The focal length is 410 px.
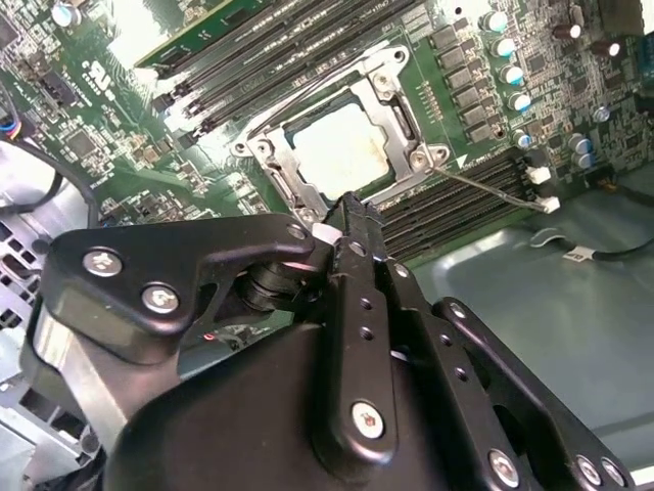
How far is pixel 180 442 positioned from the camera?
53 mm

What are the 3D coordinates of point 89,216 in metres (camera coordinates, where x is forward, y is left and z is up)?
(0.218, 0.128, 0.015)

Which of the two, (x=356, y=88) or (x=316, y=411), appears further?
(x=356, y=88)

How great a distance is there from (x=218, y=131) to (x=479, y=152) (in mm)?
142

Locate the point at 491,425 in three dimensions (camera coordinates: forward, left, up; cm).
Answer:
(7.3, -3.0, -3.3)

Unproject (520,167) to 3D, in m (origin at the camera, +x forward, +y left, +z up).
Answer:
(0.212, -0.103, 0.040)

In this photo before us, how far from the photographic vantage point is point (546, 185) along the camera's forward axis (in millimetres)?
213

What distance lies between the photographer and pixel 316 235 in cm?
12.8

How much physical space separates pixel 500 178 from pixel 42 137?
0.824ft

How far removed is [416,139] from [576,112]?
0.277ft

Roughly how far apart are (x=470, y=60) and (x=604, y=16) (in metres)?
0.06

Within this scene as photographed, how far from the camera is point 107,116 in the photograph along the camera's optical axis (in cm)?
21.0

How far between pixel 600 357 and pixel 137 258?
0.579 ft

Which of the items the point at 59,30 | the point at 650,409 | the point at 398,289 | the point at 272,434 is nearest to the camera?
the point at 272,434

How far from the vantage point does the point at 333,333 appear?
7.9 centimetres

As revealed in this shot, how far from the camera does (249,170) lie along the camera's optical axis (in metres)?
0.23

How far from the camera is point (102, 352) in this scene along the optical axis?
0.07m

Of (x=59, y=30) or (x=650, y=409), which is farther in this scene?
(x=59, y=30)

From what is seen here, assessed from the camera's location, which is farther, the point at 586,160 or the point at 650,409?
the point at 586,160

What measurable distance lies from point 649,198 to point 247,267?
0.20 metres

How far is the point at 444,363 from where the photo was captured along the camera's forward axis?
8.4cm

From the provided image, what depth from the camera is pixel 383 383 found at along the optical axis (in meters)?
0.07

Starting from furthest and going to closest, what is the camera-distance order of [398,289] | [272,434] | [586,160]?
[586,160], [398,289], [272,434]
